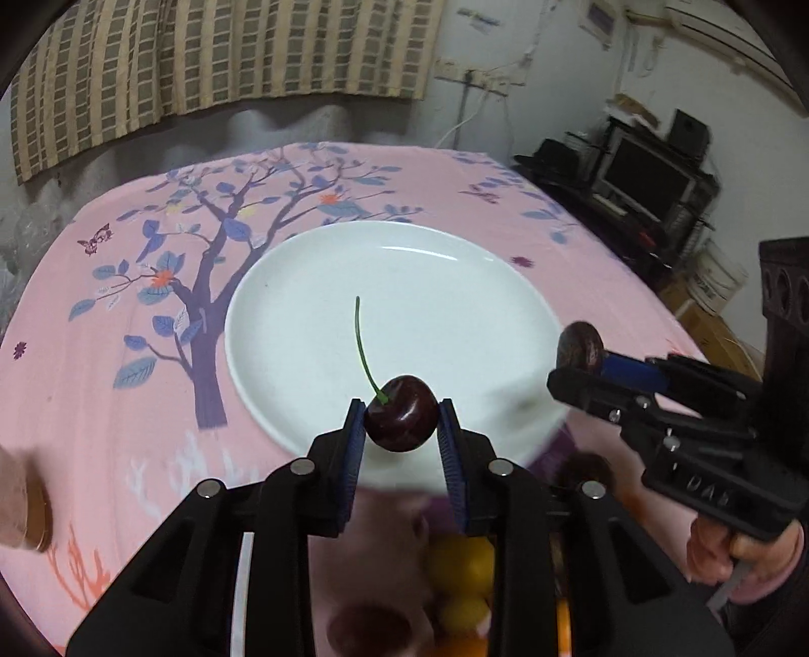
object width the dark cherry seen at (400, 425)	3.0 cm
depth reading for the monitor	95.2 cm
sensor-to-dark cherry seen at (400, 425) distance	11.0 cm
